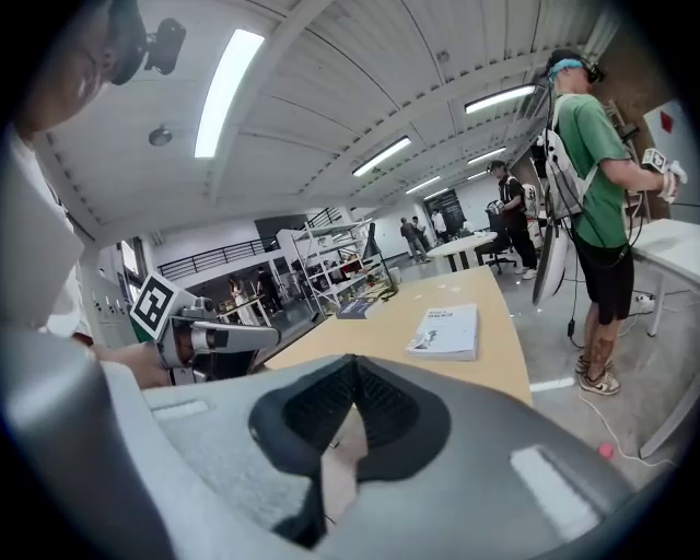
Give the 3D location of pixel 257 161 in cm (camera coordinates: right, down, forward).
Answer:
(-136.1, -161.7, 189.6)

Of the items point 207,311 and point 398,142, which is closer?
point 207,311

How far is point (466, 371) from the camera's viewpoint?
29.8cm

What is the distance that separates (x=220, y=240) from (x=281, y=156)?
6832 millimetres

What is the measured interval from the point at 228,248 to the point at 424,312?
8.749 m

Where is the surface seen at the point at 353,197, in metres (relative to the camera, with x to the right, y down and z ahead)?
(0.022, -2.411, 4.886)

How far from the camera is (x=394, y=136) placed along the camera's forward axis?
2.420 meters

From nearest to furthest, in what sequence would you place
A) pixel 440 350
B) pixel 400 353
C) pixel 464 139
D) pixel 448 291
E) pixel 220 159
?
pixel 440 350
pixel 400 353
pixel 448 291
pixel 220 159
pixel 464 139

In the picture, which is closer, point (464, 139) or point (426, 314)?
point (426, 314)

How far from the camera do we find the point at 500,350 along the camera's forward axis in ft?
0.968

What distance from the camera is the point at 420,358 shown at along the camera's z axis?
1.350 ft

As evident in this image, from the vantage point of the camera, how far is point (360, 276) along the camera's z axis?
3.625 meters

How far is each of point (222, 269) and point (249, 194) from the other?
18.700ft

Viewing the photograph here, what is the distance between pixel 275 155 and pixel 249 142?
471 millimetres

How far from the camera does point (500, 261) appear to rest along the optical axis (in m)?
2.285

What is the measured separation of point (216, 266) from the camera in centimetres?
616.9

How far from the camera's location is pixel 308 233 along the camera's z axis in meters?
2.821
